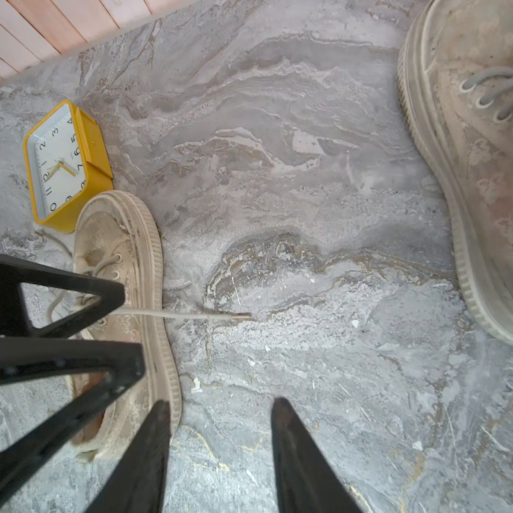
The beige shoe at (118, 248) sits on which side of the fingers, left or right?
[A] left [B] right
A
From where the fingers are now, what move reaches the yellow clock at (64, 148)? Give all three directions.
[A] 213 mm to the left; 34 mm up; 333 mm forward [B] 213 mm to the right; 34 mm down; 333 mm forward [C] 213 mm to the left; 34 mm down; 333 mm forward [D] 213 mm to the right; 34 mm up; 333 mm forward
A
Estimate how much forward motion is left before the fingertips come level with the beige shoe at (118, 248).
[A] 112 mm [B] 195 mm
B
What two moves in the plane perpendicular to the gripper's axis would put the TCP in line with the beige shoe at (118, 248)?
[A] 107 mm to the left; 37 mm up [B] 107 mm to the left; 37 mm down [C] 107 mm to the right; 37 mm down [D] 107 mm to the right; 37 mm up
B
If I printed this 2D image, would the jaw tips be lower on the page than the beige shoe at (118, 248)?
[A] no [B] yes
B
